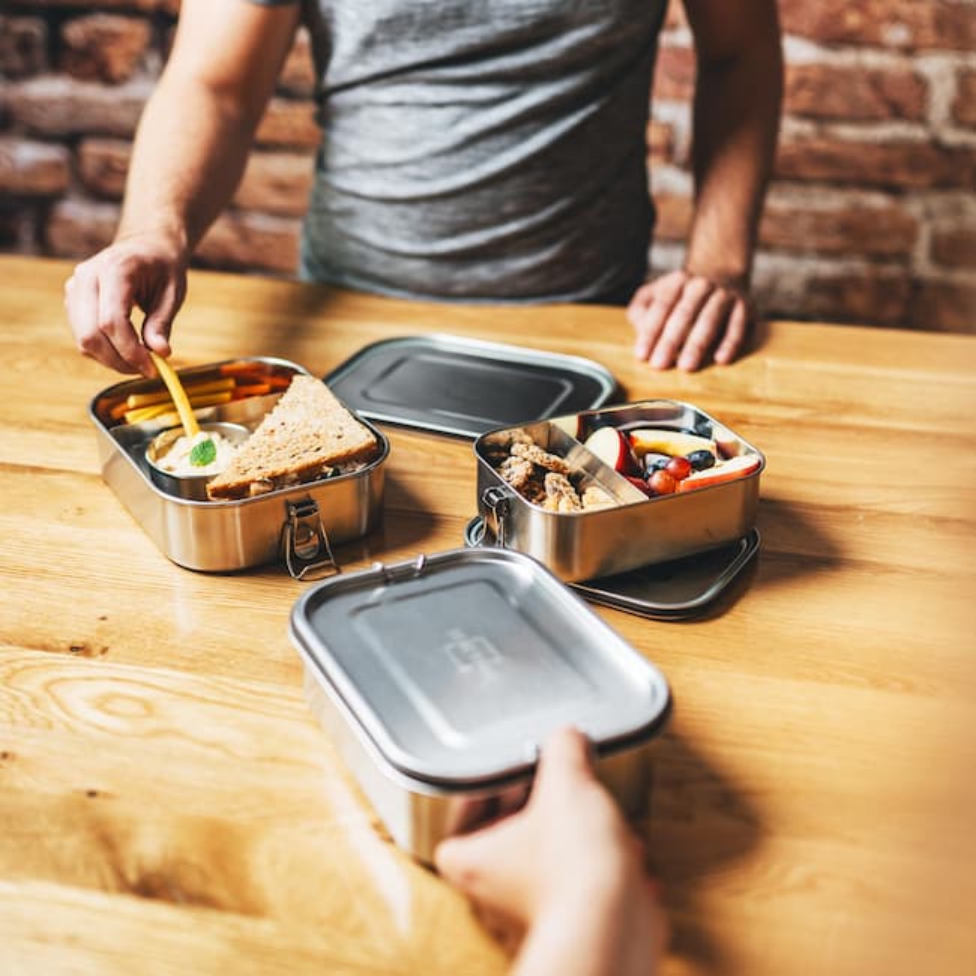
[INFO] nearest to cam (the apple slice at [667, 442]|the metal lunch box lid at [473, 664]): The metal lunch box lid.
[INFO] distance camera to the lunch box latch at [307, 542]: 994 mm.
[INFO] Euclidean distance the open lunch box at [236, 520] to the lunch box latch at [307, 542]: 45 mm.
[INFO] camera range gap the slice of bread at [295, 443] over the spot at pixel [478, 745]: 208 mm.
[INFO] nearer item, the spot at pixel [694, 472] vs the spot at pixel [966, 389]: The spot at pixel [694, 472].
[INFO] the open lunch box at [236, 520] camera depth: 972 mm.
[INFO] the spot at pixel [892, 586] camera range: 992 mm.
